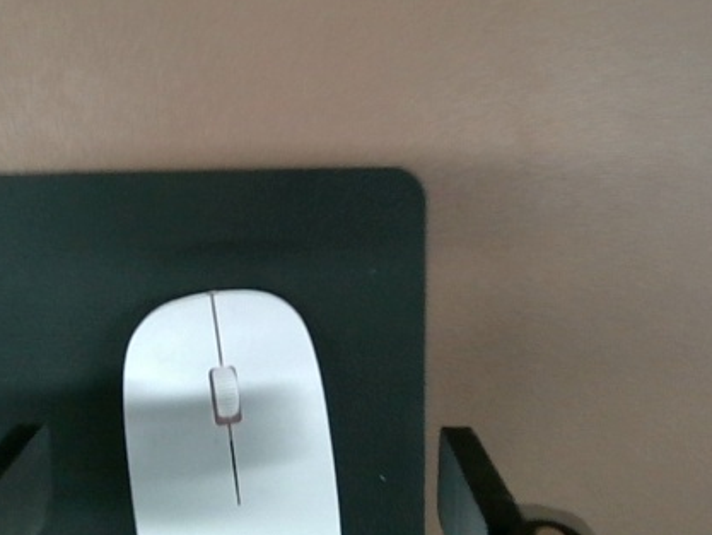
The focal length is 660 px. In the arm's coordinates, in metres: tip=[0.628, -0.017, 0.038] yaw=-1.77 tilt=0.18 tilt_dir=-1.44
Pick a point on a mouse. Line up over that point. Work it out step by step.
Mouse: at (233, 472)
Where the gripper would land: (231, 416)
Gap right in the picture ≈ -0.001 m
Gap up in the picture ≈ -0.017 m
Picture right, in the arm's axes = (cos(yaw), sin(yaw)) = (cos(-1.77), sin(-1.77)) = (-0.198, -0.980)
Picture up, in the arm's axes = (-sin(yaw), cos(yaw)) = (0.980, -0.198)
Move = gap right × picture right + gap up × picture up = -0.001 × (-0.198, -0.980) + (-0.017) × (0.980, -0.198) = (-0.016, 0.004) m
New position = tip + move = (0.628, -0.017) + (-0.016, 0.004) = (0.612, -0.013) m
Length of the move = √((-0.016)² + 0.004²) = 0.016 m
Lined up before moving (within 0.02 m)? 0.016 < 0.02, so yes
